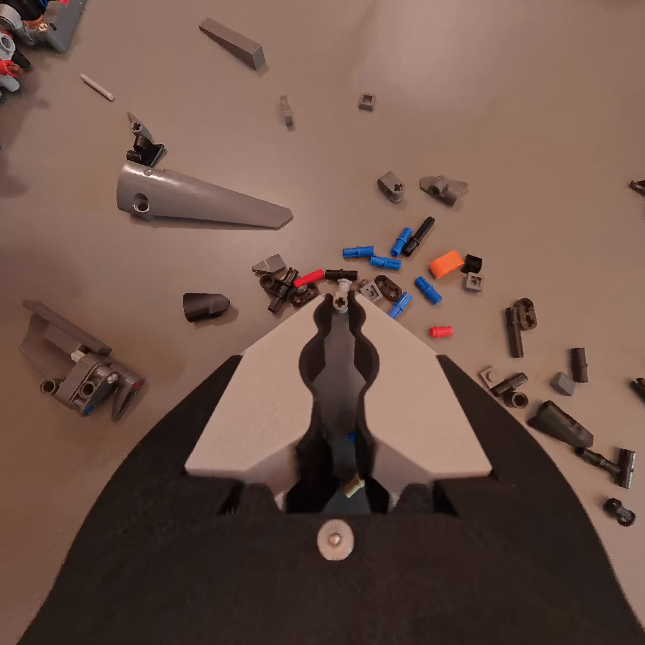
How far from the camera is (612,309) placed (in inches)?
5.57

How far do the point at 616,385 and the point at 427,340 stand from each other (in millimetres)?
88

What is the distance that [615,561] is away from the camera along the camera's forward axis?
0.401 feet

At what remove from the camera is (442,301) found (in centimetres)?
15.1

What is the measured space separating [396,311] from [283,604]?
0.120 meters

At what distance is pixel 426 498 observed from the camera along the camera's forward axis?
5.7 centimetres

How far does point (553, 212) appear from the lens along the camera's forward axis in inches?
6.05

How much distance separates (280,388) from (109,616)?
49mm

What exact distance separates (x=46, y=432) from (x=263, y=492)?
0.511 ft

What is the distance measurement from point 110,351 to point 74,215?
0.081m

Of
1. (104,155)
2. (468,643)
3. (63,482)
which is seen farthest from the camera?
(104,155)

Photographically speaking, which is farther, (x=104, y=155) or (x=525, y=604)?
(x=104, y=155)

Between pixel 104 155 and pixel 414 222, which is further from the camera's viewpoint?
pixel 104 155

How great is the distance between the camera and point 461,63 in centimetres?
17.5

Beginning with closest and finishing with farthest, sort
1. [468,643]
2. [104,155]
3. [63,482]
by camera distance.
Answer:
1. [468,643]
2. [63,482]
3. [104,155]

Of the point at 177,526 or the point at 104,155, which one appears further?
the point at 104,155

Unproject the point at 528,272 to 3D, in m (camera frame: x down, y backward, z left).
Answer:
(-0.025, -0.149, -0.104)

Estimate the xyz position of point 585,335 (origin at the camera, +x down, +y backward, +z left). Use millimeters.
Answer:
(6, -141, -126)

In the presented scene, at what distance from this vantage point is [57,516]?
148 millimetres

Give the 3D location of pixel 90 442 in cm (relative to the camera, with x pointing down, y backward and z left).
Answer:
(5.7, -15.3, 10.8)

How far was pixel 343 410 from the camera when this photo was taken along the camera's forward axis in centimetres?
14.5

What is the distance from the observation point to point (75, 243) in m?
0.174

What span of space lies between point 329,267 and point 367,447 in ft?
0.346
